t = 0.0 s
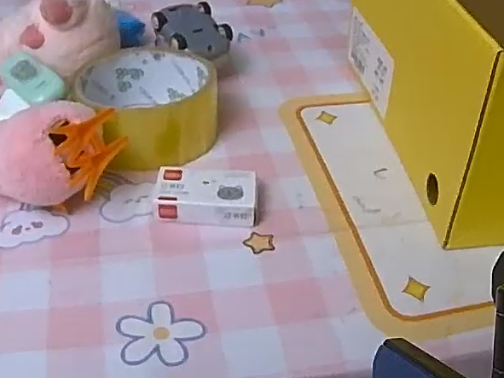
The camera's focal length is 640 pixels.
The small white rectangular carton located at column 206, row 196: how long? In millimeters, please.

~58 mm

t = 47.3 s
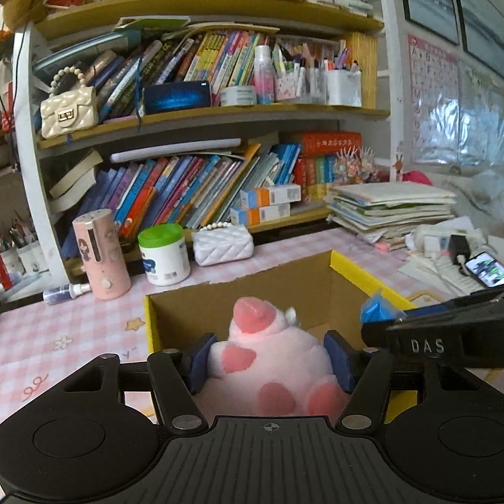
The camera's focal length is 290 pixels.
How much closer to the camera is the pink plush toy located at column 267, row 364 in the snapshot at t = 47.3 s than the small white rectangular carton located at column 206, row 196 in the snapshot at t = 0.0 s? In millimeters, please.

231 mm

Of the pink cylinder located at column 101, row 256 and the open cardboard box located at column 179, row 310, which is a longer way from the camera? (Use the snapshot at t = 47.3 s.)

the pink cylinder

